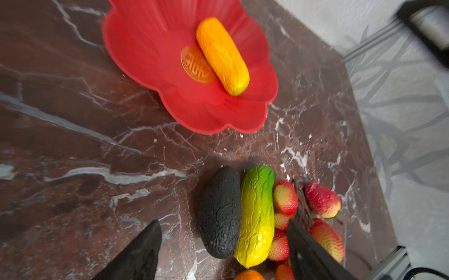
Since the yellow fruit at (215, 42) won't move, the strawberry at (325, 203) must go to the left in the image to meet it.
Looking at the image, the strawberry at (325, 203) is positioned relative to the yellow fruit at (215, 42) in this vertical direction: down.
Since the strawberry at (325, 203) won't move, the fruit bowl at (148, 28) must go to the right in the image to meet it.
